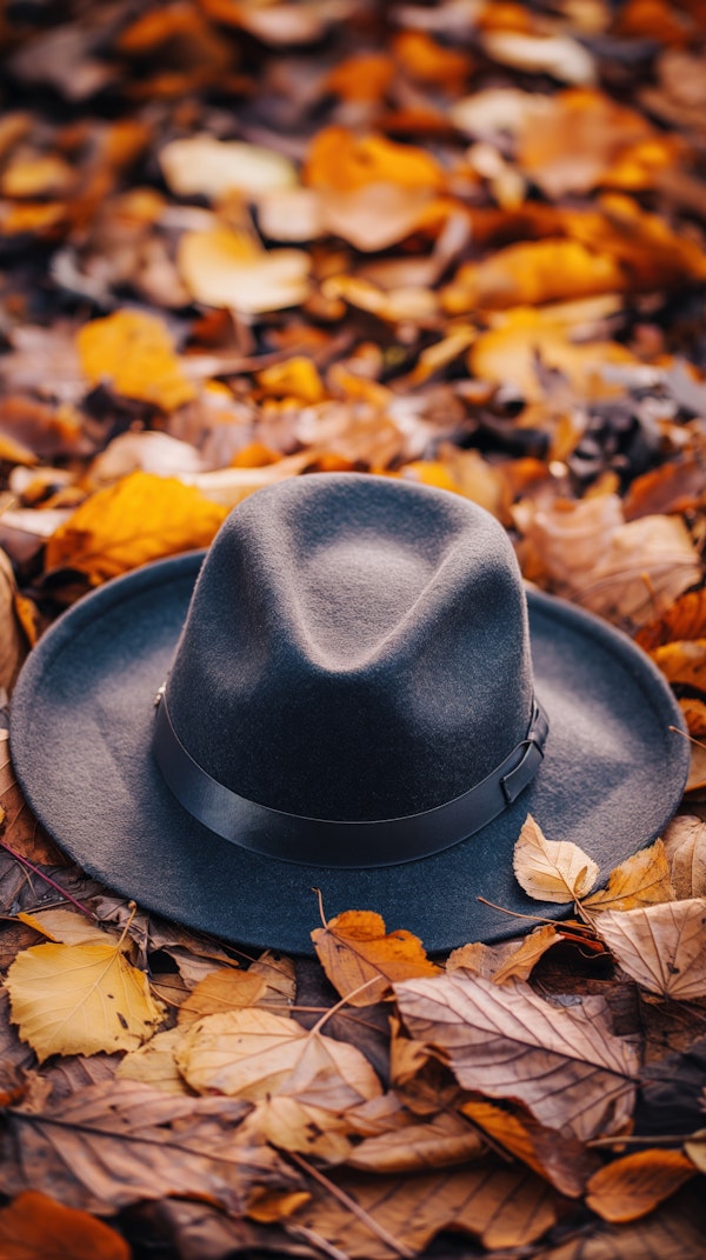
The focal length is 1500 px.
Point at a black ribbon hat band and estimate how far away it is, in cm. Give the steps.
Position in the image: (338, 832)
Endpoints: (179, 801), (512, 801)
Size in the image = 512 - 179 = 333 px
Physical size: about 15.1 cm
Distance from the camera = focal length * physical size / size in the image = 1500 * 15.1 / 333 = 68.0 cm
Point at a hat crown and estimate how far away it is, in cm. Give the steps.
Position in the image: (354, 651)
Endpoints: (175, 726), (521, 580)
Size in the image = sqrt((521 - 175)^2 + (726 - 580)^2) = 376 px
Physical size: about 16.9 cm
Distance from the camera = focal length * physical size / size in the image = 1500 * 16.9 / 376 = 67.4 cm
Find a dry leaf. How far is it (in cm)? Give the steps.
Position in the image: (526, 1050)
Endpoints: (394, 987), (632, 1098)
Size in the image = sqrt((632 - 394)^2 + (1098 - 987)^2) = 263 px
Physical size: about 11.0 cm
Distance from the camera = focal length * physical size / size in the image = 1500 * 11.0 / 263 = 62.7 cm
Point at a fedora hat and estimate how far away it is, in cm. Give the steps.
Position in the image: (338, 721)
Endpoints: (11, 726), (681, 721)
Size in the image = sqrt((681 - 11)^2 + (726 - 721)^2) = 670 px
Physical size: about 30.9 cm
Distance from the camera = focal length * physical size / size in the image = 1500 * 30.9 / 670 = 69.2 cm
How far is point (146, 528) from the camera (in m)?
0.85
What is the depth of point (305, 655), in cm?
65.1
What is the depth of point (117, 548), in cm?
85.4
